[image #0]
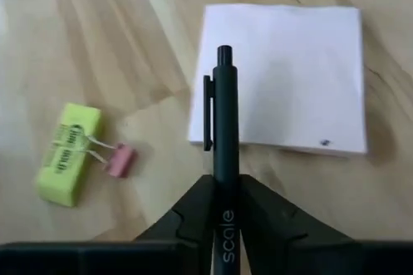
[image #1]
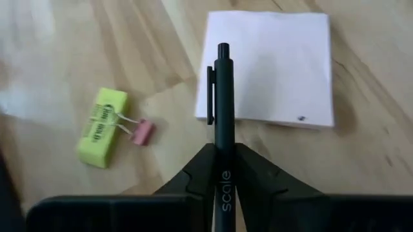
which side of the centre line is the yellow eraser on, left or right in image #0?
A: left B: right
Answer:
A
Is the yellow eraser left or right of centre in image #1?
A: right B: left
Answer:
B
